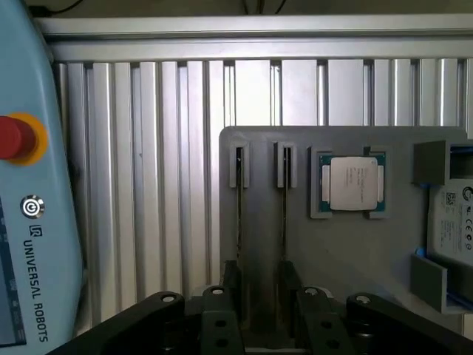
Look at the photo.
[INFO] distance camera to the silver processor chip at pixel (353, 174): 0.228 m.
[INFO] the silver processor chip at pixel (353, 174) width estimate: 0.038 m.
